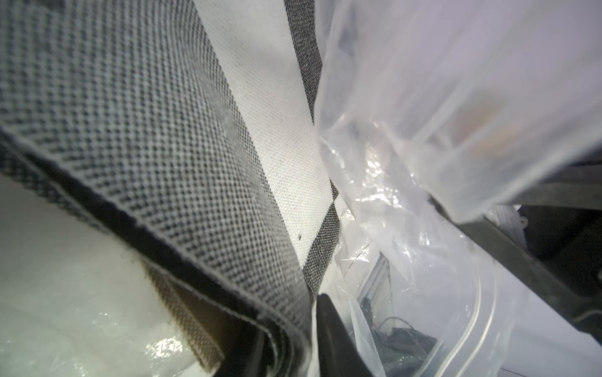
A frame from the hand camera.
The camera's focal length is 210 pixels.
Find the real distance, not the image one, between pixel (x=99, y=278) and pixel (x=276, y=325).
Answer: 113 millimeters
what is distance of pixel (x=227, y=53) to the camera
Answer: 97 millimeters
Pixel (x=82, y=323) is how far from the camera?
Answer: 111 millimeters
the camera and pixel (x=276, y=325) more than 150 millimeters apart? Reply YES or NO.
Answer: NO
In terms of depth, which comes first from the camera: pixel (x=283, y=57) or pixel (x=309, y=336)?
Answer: Pixel (x=309, y=336)
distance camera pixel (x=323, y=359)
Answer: 70 millimeters
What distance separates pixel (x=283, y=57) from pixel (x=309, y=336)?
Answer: 135 millimeters
